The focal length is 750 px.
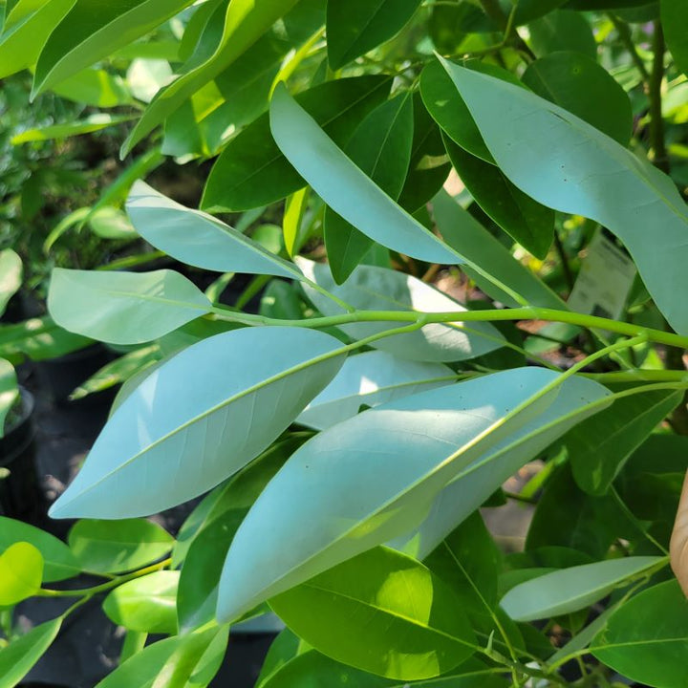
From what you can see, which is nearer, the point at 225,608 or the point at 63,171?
the point at 225,608

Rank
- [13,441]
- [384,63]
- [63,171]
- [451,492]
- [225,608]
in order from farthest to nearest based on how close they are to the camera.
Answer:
1. [63,171]
2. [13,441]
3. [384,63]
4. [451,492]
5. [225,608]

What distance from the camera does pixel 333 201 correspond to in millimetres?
372

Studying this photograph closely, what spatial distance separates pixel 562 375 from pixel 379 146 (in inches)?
8.7

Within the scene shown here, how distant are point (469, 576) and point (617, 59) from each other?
3.15 ft

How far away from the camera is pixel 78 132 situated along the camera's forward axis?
0.68 meters

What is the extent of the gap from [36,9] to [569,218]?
3.81ft

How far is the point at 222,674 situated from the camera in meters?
1.10

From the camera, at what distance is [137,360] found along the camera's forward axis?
0.81m

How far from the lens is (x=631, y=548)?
2.31 feet

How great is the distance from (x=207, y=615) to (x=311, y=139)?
0.29 meters

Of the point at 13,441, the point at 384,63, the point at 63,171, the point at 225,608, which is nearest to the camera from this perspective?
the point at 225,608

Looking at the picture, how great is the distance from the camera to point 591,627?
0.47 metres

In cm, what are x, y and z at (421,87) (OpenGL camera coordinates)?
(4, 15, -43)

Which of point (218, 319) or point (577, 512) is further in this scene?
point (577, 512)

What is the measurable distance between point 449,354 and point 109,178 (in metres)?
2.22

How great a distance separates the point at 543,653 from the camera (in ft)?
1.85

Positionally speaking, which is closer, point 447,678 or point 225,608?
point 225,608

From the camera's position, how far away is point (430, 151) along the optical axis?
0.50 m

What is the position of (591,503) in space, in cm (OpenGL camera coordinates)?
(21, -13, -62)

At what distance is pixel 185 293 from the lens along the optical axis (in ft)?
1.22

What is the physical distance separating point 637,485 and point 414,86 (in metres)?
0.38

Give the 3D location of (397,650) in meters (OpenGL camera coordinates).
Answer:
(0.03, -0.16, -0.39)
